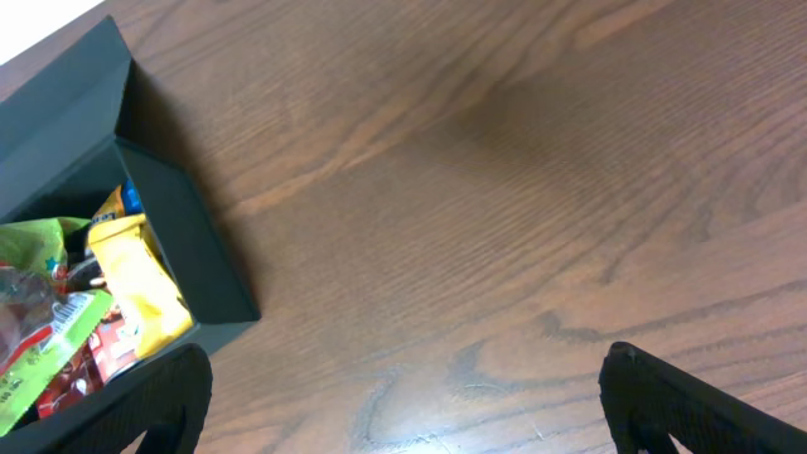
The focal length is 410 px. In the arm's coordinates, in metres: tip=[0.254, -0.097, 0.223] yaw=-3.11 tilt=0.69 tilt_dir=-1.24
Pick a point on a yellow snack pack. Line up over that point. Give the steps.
Yellow snack pack: pixel (141, 284)
Spot straight below the gripper: (471, 336)
Gap right in the image ≈ -0.240 m
Gap up in the image ≈ 0.037 m
Image right, in the arm's axes = (cos(yaw), sin(yaw)) = (cos(-3.11), sin(-3.11)) = (-1.000, -0.032)
Image up, in the arm's axes = (-sin(yaw), cos(yaw)) = (0.032, -1.000)
Move = gap right × image right + gap up × image up = -0.240 × (-1.000, -0.032) + 0.037 × (0.032, -1.000) = (0.241, -0.029) m
Goal = tip + move = (0.254, -0.097) + (0.241, -0.029) = (0.495, -0.126) m
Length of the move = √(0.241² + (-0.029)²) = 0.243 m
Lined up before the move (within 0.02 m)? 0.243 ≥ 0.02, so no
